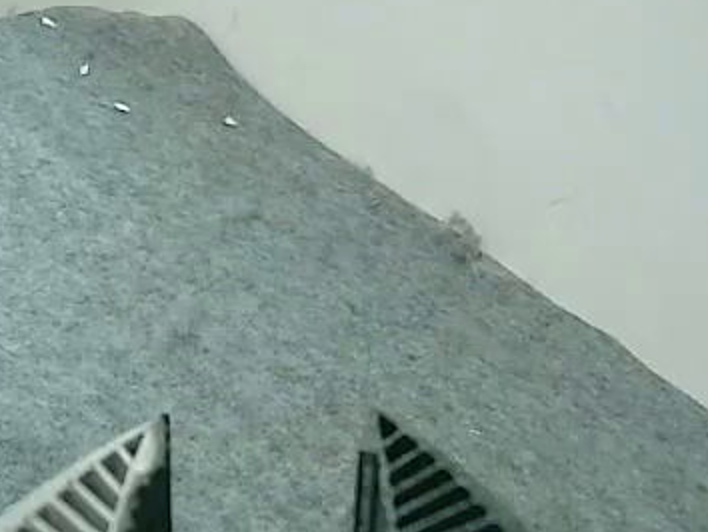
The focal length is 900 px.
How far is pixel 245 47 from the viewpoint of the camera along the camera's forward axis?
0.530 metres

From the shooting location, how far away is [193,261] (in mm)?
353

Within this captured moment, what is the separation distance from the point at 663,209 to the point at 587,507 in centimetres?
19.0

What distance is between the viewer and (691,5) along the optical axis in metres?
0.441

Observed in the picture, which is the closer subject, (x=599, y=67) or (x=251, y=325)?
(x=251, y=325)

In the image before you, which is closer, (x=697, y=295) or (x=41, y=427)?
(x=41, y=427)

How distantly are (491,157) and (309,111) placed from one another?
0.107 meters

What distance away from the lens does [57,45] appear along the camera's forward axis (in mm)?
431

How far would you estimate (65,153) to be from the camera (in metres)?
0.373

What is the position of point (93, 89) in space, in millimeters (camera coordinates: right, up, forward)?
(-122, 83, 416)

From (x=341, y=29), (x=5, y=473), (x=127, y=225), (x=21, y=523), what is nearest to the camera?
(x=21, y=523)

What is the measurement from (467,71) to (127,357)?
0.279 metres

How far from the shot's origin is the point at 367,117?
0.512 m

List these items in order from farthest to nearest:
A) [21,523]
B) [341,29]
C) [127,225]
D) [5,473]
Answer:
[341,29] → [127,225] → [5,473] → [21,523]

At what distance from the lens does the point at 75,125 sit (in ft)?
1.279

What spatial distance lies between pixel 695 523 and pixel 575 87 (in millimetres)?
225

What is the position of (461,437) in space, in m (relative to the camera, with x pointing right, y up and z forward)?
(0.040, -0.064, 0.340)

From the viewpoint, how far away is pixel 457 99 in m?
0.504

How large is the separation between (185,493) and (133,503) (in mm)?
175

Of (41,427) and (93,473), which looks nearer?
(93,473)

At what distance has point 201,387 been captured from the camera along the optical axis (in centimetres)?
30.6

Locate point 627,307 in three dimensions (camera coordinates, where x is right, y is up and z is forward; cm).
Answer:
(14.2, -2.2, 48.7)

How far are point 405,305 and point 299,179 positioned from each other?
85mm
